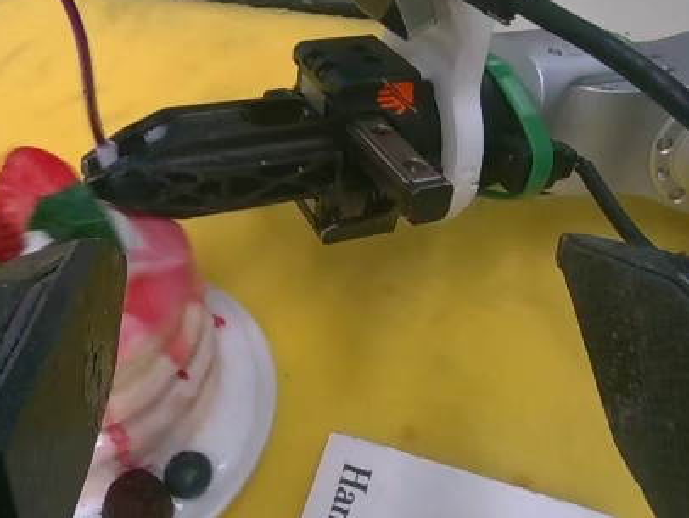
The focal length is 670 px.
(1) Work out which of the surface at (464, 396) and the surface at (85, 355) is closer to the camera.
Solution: the surface at (85, 355)
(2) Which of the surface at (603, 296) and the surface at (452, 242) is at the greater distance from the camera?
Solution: the surface at (452, 242)
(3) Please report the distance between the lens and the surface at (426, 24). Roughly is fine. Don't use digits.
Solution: eighteen centimetres
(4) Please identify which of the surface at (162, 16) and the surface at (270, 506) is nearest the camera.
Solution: the surface at (270, 506)
